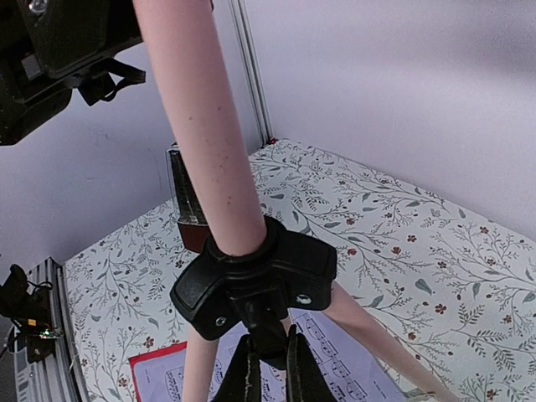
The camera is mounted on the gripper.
Prompt: Trimming the picture from its right side, which would disappear sooner: the tripod at (179, 33) or the pink leg at (345, 311)?
Response: The pink leg

Prompt: Which direction, right or left, in the image should the pink leg at (345, 311) be carried to place it onto the tripod at (179, 33)?
Response: Left

